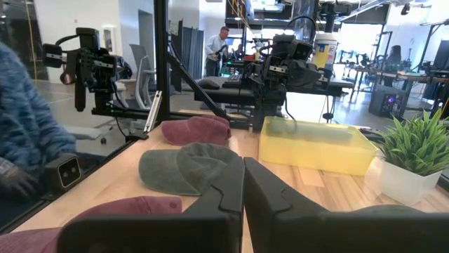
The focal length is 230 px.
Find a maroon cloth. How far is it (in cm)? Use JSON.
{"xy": [206, 129], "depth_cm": 63.5}
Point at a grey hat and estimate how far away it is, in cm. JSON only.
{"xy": [179, 172], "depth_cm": 41.8}
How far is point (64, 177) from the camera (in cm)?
38.7
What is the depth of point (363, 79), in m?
4.28
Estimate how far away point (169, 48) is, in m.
0.74
